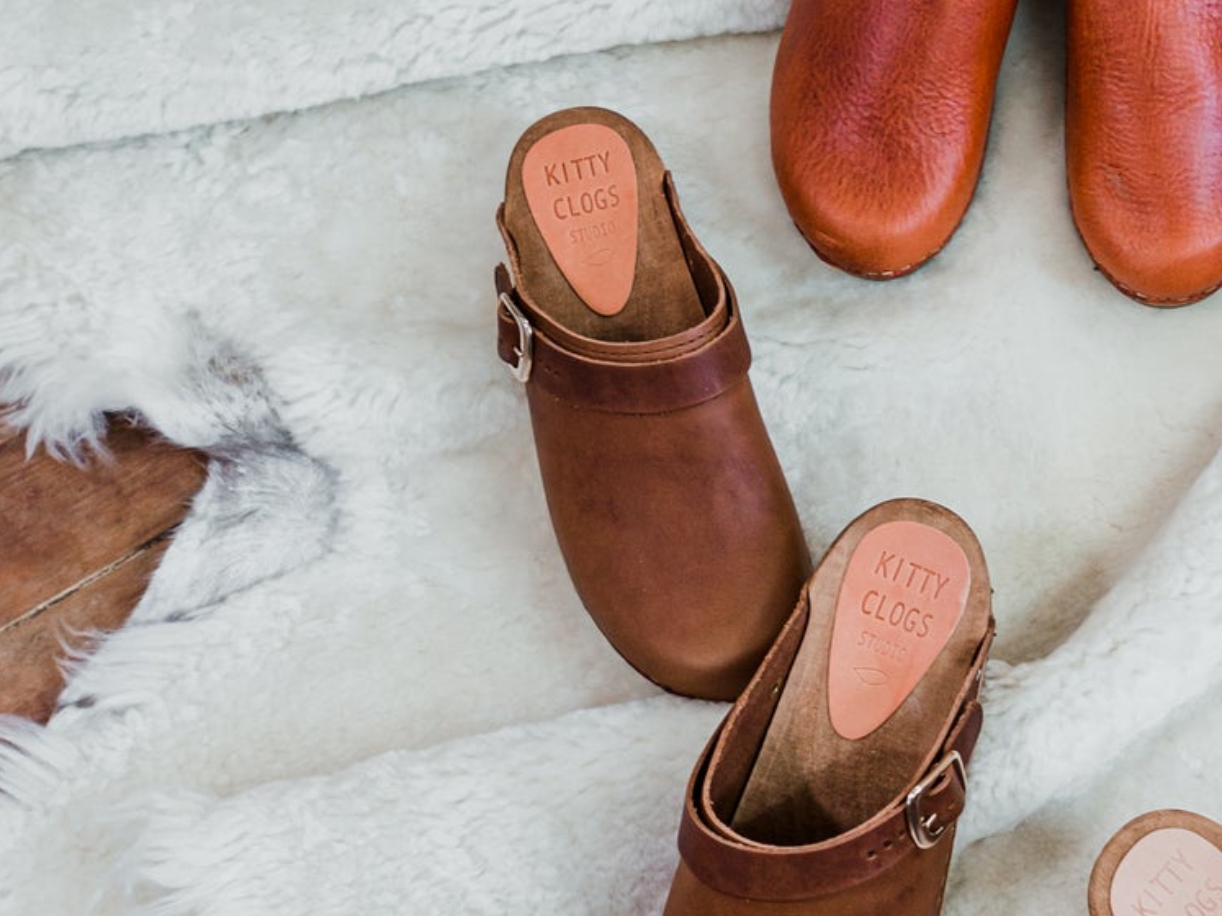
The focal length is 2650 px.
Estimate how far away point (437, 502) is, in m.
0.97
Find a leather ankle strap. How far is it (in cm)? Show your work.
Pixel: (844, 849)
Edge pixels: (697, 879), (965, 774)
Apparent size = √((965 − 697)² + (879 − 774)²) = 288 px
Real size ≈ 9.1 cm
Depth = focal length × real size / apparent size = 2650 × 9.1 / 288 = 83.7 cm
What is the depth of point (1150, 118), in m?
0.92
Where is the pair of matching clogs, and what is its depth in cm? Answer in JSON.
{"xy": [746, 637], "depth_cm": 91.2}
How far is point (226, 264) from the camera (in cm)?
99.0
